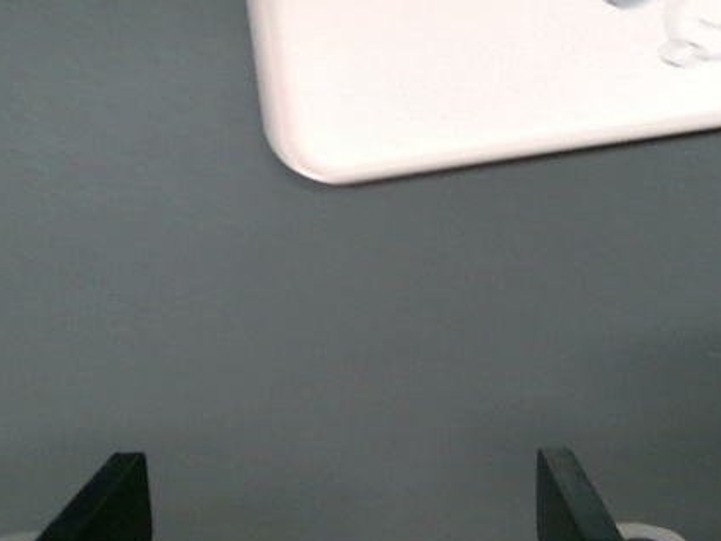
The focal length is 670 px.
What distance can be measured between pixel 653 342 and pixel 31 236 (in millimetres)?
369

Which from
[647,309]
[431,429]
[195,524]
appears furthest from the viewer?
[195,524]

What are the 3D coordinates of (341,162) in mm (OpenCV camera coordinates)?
(-10, -61, 375)

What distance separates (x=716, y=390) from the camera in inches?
14.00

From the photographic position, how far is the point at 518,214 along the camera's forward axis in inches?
14.36

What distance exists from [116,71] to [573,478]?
359 mm

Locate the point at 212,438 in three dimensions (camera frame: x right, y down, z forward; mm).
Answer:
(-88, 100, 405)

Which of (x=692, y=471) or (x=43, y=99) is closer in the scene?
(x=692, y=471)

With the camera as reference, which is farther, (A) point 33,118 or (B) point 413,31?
(A) point 33,118

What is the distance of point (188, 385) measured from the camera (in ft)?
1.327

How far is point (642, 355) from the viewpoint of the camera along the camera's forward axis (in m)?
0.360

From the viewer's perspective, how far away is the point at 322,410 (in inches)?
15.46

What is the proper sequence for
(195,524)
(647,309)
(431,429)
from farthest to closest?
1. (195,524)
2. (431,429)
3. (647,309)

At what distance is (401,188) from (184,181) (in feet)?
0.420

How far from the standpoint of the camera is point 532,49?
35.4 centimetres

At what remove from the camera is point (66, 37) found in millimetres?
398

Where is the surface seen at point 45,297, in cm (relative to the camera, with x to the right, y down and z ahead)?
(-19.2, 1.6, 41.4)

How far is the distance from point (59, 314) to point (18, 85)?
14.1 centimetres

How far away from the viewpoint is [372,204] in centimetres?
37.7

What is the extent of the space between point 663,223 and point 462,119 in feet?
0.402

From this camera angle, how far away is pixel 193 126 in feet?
1.280

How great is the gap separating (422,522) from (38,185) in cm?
30.4

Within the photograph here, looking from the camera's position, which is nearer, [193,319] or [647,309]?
[647,309]
